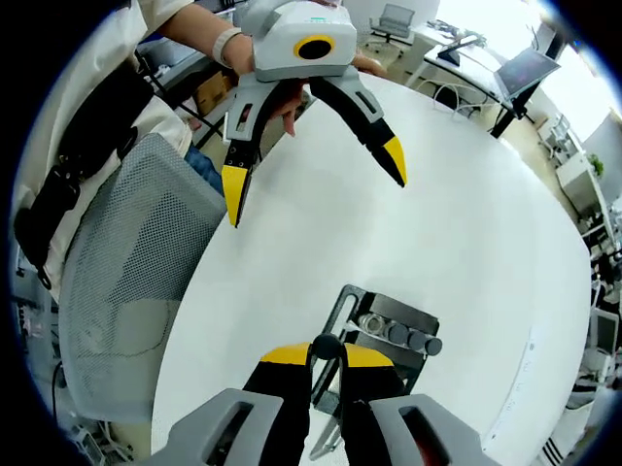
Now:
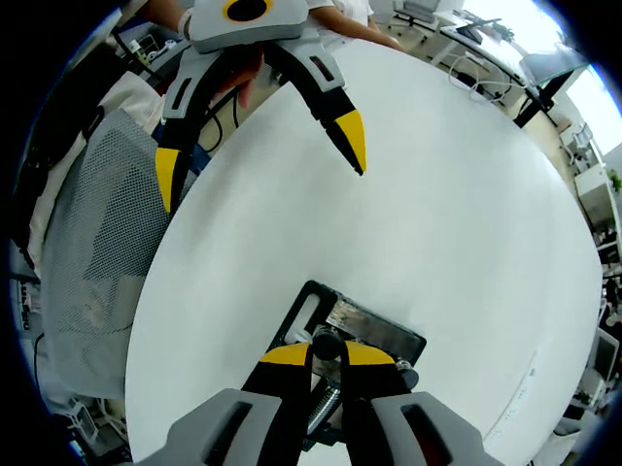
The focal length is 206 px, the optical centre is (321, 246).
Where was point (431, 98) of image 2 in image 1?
[420, 126]
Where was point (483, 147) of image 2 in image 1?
[466, 164]
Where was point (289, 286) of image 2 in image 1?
[329, 294]
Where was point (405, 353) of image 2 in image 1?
[427, 329]
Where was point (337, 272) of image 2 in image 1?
[366, 278]
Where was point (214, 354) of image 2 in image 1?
hidden
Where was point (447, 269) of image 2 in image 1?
[447, 268]
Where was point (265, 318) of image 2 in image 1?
[312, 323]
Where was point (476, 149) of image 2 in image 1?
[461, 168]
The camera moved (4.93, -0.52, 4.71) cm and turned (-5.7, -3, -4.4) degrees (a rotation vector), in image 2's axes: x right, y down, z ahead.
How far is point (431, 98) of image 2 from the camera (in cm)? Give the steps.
Match in image 1: (420, 126)
Lens distortion: too large to triangulate
Estimated depth ≈ 24.7 cm
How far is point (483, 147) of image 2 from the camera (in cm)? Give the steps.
Match in image 1: (466, 164)
Lens distortion: too large to triangulate
Estimated depth ≈ 23.0 cm
